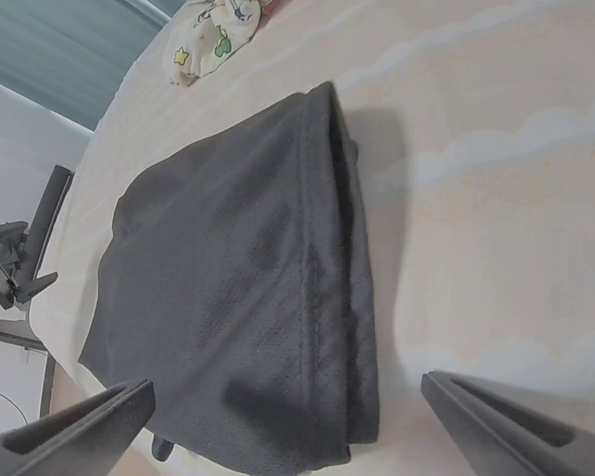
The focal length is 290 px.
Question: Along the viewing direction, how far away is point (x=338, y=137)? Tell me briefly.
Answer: The camera is separated from point (x=338, y=137) by 11.6 centimeters.

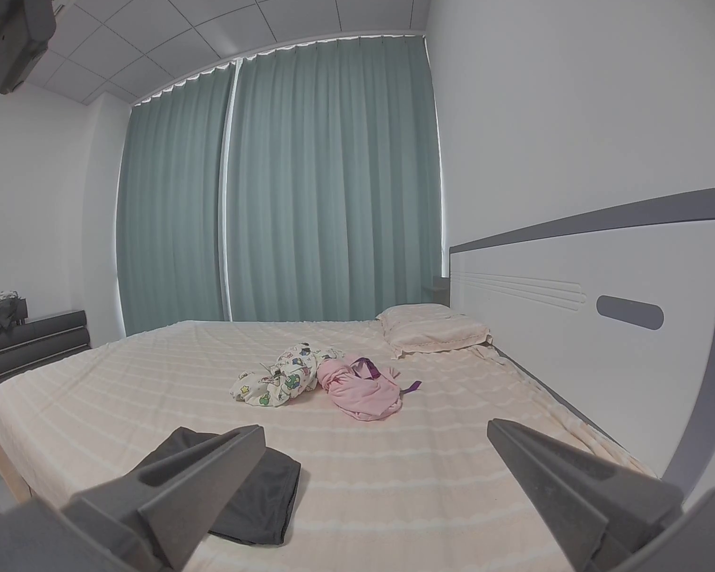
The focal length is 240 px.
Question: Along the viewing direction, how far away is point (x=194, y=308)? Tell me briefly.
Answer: The camera is separated from point (x=194, y=308) by 204.8 centimeters.

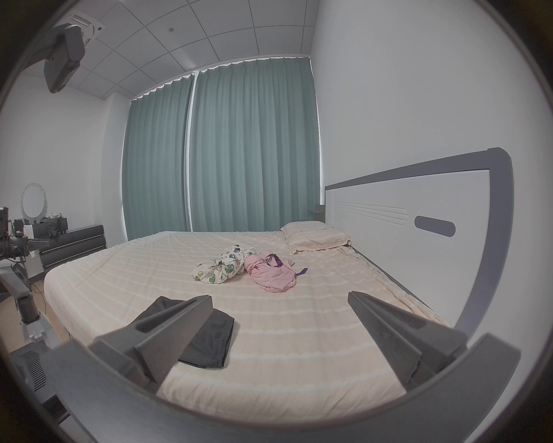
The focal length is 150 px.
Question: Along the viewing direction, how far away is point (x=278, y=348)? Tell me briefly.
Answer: The camera is separated from point (x=278, y=348) by 29.2 centimeters.

